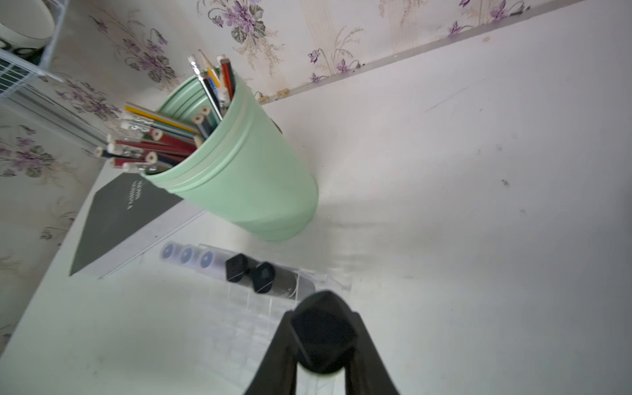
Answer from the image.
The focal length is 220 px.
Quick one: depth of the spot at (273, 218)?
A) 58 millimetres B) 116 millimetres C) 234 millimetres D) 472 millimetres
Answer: C
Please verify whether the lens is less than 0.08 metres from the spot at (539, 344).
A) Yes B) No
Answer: B
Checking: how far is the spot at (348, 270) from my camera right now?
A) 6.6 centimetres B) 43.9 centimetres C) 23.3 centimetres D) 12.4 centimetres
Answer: C
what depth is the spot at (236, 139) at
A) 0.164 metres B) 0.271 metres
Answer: A
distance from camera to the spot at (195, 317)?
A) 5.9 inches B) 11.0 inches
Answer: B
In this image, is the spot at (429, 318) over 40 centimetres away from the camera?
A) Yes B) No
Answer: B
